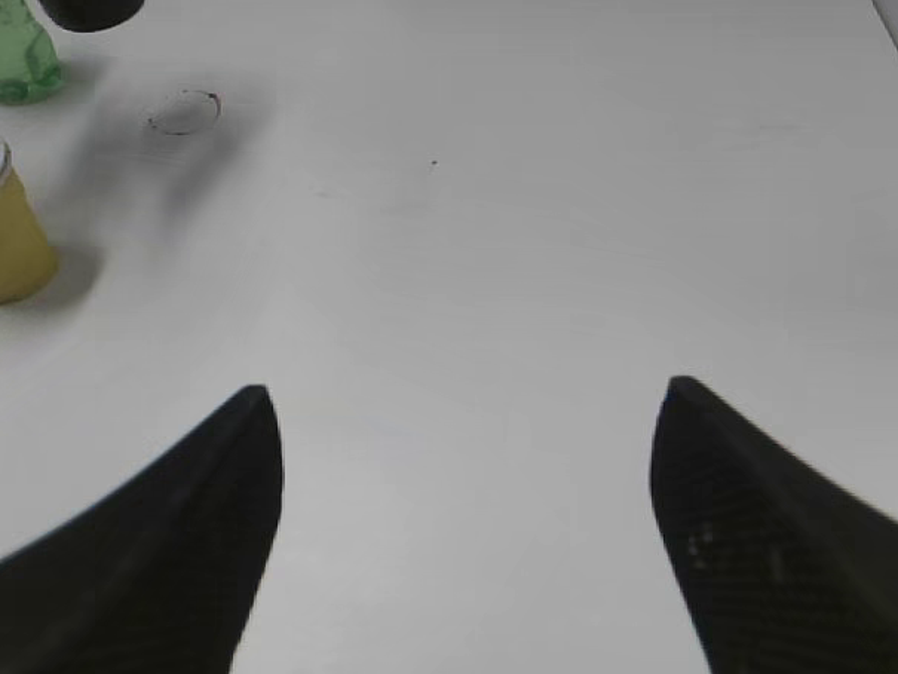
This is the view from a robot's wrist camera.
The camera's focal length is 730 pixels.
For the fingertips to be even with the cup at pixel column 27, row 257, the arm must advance 29 cm.
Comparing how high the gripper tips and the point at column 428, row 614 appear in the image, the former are higher.
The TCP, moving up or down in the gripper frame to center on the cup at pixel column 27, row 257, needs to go 8 cm down.
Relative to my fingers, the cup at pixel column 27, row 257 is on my left.
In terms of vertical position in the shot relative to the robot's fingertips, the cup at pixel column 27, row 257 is further up.
